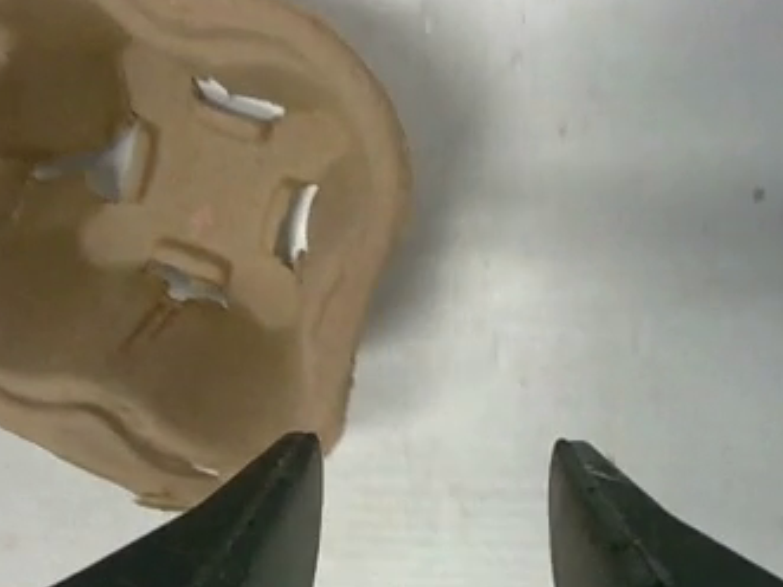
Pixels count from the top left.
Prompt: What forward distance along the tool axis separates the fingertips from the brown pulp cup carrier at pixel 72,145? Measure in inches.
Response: About 3 inches

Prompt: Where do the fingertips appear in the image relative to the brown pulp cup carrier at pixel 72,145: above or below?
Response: Below

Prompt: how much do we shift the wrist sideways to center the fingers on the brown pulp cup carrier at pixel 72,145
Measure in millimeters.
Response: 82 millimeters left

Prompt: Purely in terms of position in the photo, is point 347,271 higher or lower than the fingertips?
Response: Higher

